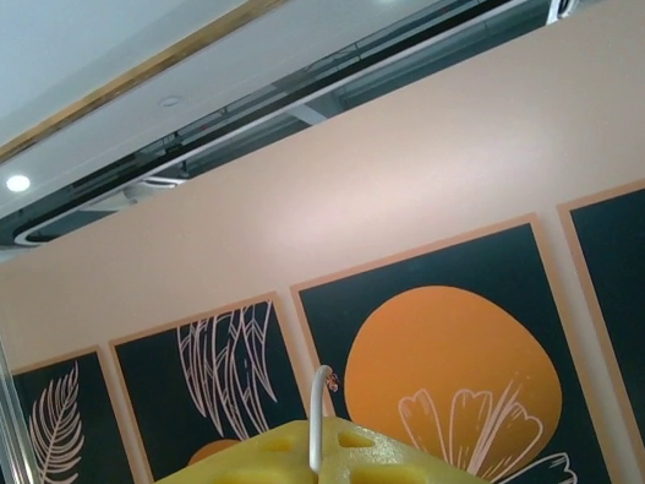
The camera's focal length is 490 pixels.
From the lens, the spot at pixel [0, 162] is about 2.672 metres away.
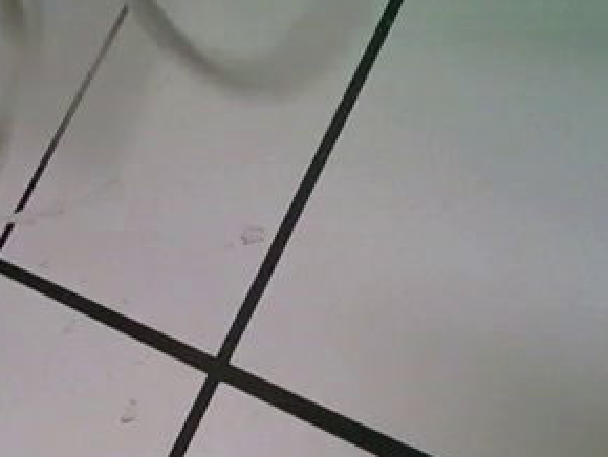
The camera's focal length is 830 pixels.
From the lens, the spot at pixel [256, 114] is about 0.202 metres away.
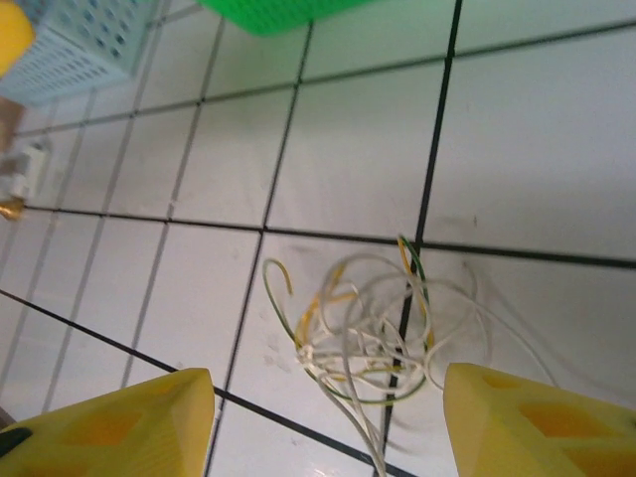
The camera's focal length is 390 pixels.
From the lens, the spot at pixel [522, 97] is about 0.176 metres away.
